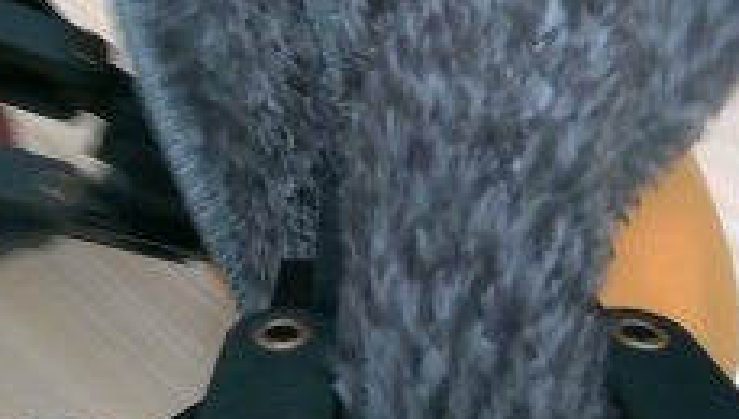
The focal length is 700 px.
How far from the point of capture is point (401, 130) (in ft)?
0.240

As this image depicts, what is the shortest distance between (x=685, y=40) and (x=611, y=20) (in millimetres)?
32

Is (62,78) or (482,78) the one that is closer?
(482,78)

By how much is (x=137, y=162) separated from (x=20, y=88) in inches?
1.23

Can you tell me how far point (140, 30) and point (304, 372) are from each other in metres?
0.054

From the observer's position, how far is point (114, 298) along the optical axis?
225 mm

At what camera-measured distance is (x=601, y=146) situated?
0.241 ft

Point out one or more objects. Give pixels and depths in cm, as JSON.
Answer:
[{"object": "grey fluffy cover", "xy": [453, 114], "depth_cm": 7.4}]

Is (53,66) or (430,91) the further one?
(53,66)

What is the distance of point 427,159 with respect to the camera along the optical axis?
0.072 m

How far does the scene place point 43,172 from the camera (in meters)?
0.132

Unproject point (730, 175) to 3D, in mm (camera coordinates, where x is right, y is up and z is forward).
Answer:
(137, 13, 267)

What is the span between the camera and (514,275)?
0.224ft

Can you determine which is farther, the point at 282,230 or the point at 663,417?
the point at 282,230

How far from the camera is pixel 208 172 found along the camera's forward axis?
0.096 metres

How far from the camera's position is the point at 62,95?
14.9 centimetres

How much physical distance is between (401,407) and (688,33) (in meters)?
0.071

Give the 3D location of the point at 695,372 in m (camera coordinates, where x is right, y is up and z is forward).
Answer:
(0.032, -0.016, 0.070)
